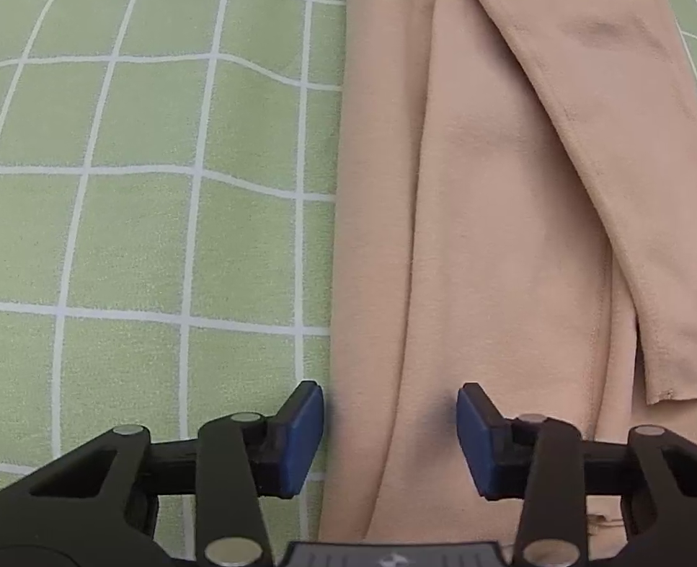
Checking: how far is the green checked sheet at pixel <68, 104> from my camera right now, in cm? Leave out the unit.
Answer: 16.2
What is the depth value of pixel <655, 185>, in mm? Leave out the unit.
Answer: 192
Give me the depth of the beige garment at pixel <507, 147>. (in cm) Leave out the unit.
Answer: 18.7
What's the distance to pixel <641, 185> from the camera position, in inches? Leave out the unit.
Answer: 7.5
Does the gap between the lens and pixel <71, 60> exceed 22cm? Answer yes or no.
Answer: no
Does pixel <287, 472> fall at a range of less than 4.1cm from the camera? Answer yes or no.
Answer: no
